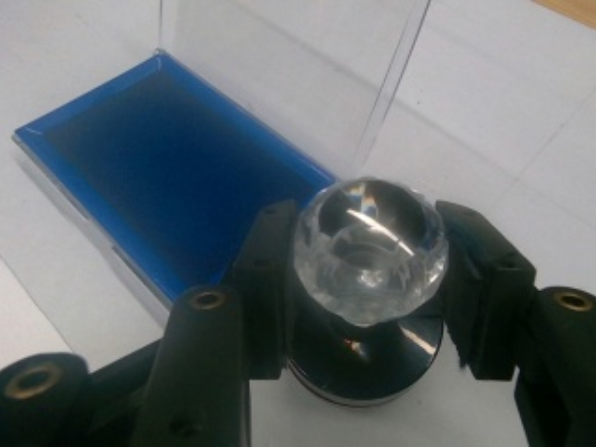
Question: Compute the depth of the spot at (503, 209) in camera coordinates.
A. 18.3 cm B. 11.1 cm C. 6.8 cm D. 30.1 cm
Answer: A

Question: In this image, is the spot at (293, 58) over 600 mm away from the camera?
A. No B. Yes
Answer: A

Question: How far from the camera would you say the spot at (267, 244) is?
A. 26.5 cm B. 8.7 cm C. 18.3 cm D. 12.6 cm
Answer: B

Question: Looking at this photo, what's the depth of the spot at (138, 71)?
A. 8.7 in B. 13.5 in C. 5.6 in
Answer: A

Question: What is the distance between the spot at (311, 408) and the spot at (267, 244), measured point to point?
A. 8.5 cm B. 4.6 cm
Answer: A

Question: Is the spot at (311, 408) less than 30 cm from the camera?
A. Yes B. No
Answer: A

